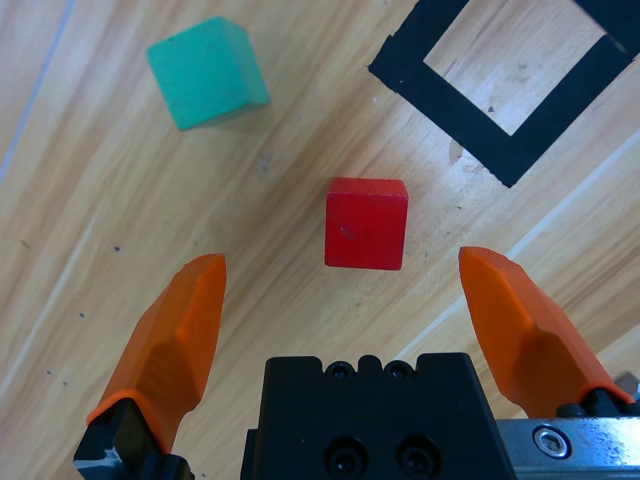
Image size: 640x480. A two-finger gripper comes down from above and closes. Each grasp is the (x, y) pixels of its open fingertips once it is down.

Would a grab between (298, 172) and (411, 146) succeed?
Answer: No

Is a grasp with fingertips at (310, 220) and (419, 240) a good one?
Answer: Yes

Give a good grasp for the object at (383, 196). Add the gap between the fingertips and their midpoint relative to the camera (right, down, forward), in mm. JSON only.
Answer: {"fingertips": [[311, 212], [420, 217]], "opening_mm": 62, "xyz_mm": [26, -16, 225]}

